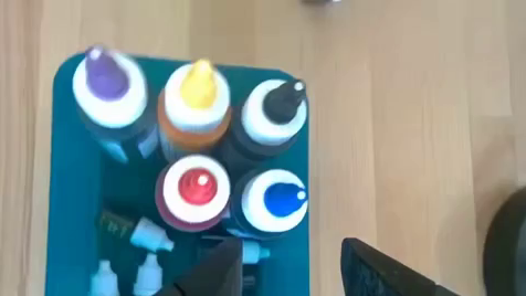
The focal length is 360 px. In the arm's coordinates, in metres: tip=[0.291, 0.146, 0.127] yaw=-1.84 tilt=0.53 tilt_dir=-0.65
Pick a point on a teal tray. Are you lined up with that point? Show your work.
Teal tray: at (58, 221)
Where the gripper would land: (232, 248)
Gap right in the image ≈ -0.110 m
Gap up in the image ≈ 0.016 m
Image right, in the arm's axes = (cos(yaw), sin(yaw)) = (cos(-1.84), sin(-1.84)) = (-0.266, -0.964)
Image up, in the arm's axes = (-sin(yaw), cos(yaw)) = (0.964, -0.266)
Move = gap right * image right + gap up * image up = -0.110 * (-0.266, -0.964) + 0.016 * (0.964, -0.266) = (0.045, 0.102) m
Goal = tip + move = (0.291, 0.146) + (0.045, 0.102) = (0.336, 0.248) m
Distance to move = sqrt(0.045^2 + 0.102^2) = 0.111 m
Lined up (within 0.02 m)? 0.111 >= 0.02, so no
